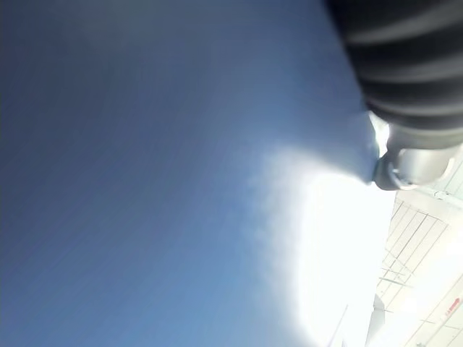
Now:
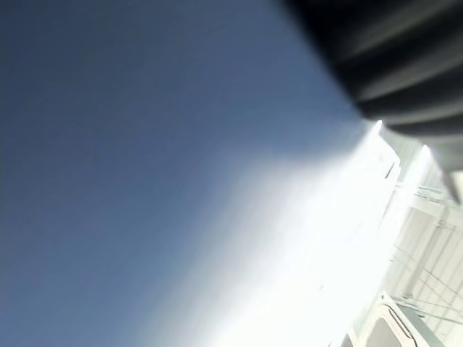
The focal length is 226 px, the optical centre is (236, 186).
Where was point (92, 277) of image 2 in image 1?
out of view
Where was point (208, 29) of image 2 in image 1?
out of view
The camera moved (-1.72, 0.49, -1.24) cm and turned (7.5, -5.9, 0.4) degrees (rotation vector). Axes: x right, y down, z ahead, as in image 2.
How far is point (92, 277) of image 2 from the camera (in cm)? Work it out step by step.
Same point in image 1: out of view, so can't triangulate
Depth by eye ≈ 4.4 cm
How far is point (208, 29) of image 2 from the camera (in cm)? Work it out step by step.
Same point in image 1: out of view, so can't triangulate
Depth by eye ≈ 4.7 cm
